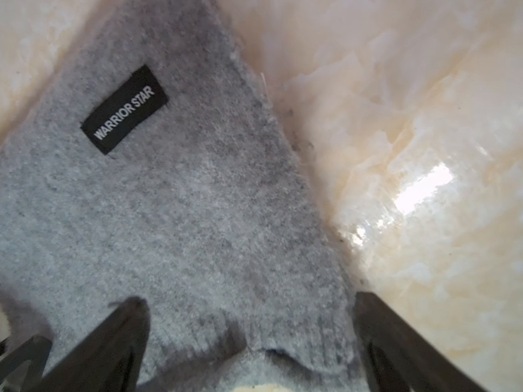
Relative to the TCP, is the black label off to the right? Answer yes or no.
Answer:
No.
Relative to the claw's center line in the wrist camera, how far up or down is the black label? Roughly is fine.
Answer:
5 centimetres up.
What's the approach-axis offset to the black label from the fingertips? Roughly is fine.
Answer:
8 centimetres.
